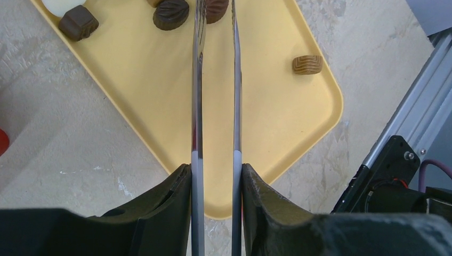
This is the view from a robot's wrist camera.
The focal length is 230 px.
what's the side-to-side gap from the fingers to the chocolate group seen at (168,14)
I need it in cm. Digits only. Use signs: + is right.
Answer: -4.7
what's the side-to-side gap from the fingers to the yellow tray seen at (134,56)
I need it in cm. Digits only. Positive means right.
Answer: -8.1
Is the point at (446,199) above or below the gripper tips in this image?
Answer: below
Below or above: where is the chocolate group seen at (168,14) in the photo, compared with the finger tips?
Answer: above
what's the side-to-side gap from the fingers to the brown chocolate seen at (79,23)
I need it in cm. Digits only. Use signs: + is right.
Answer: -11.0
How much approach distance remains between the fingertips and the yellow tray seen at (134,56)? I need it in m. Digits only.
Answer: 0.112
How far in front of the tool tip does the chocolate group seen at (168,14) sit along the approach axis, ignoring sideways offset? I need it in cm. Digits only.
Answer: 13.5
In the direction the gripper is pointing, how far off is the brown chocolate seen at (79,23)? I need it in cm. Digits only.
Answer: 10.0
